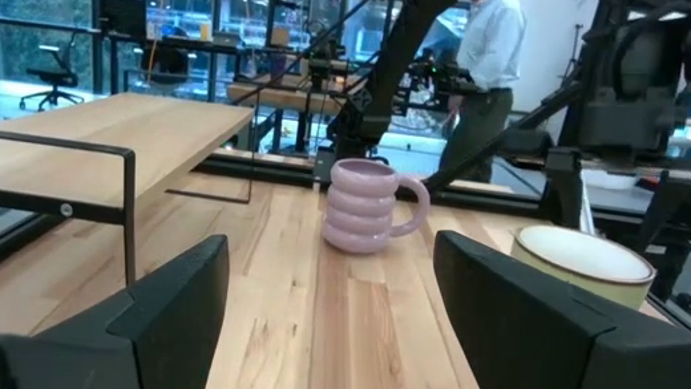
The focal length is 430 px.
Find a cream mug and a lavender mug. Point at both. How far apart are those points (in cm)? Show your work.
Cream mug: pixel (588, 260), depth: about 32.2 cm
Lavender mug: pixel (358, 230), depth: about 53.4 cm
Difference in the image plane: about 14.1 cm
Depth difference = 53.4 - 32.2 = 21.2 cm
Total distance = sqrt(difference in the image plane^2 + depth difference^2) = sqrt(14.1^2 + 21.2^2) = 25.5 cm
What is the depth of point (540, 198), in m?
0.798
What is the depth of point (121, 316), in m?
0.065
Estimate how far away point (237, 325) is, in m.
0.388
